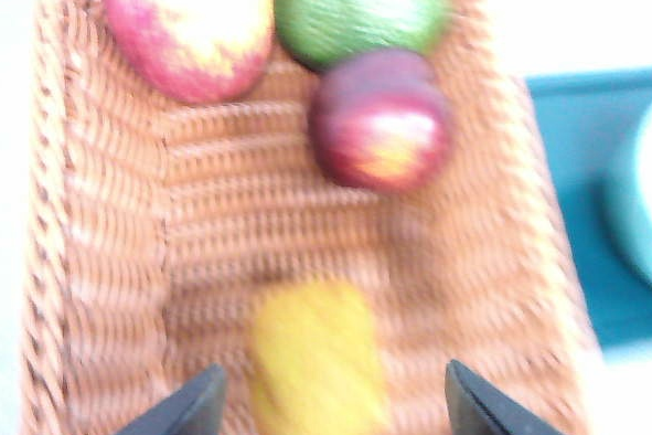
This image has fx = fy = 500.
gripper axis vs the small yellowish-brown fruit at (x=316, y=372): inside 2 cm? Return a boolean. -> false
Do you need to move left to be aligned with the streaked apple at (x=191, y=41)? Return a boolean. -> true
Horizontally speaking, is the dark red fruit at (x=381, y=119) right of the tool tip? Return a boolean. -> true
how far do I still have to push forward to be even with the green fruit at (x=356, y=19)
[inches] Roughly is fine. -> 6 in
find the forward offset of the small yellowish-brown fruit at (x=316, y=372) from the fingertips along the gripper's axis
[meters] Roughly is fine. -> 0.05 m
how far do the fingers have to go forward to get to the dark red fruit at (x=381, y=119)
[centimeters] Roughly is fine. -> 10 cm
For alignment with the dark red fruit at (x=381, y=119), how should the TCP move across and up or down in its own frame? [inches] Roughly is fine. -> right: 1 in, up: 2 in
